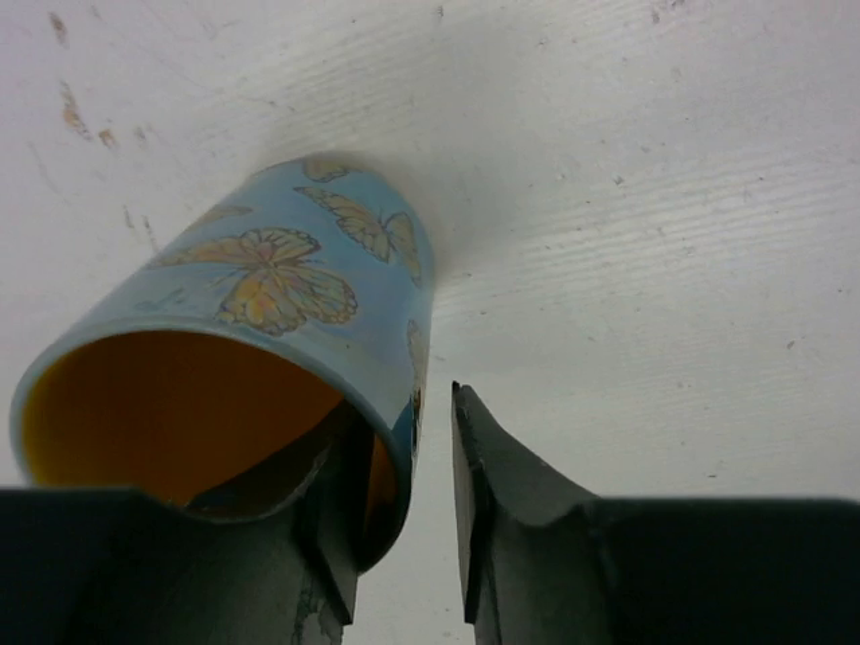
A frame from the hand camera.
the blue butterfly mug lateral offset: left: 2 centimeters
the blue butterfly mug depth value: 10 centimeters
